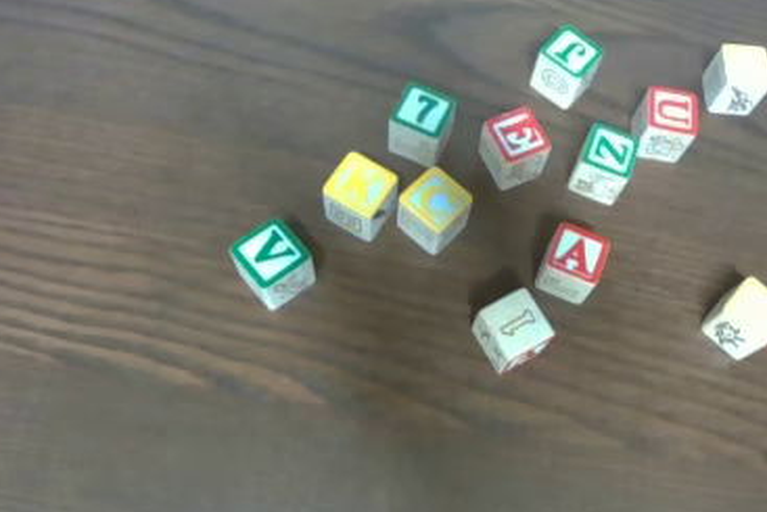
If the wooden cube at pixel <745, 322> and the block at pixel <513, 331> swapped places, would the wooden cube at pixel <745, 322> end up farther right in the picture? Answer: no
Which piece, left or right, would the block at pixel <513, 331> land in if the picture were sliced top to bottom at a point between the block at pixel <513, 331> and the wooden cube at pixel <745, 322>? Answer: left
